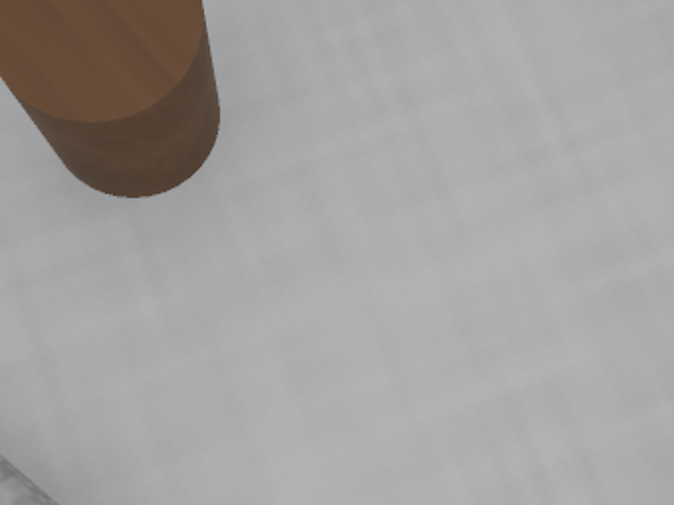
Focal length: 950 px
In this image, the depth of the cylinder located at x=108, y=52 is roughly 10 centimeters.
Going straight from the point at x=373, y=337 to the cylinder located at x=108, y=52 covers 5 centimeters.
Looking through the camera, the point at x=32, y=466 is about 11 centimeters away.
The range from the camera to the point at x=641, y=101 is 13 centimeters.
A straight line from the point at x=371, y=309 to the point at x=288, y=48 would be 4 centimeters long.
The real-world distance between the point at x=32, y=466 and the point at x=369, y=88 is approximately 6 centimeters.
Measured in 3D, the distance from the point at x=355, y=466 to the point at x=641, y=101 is 6 centimeters.
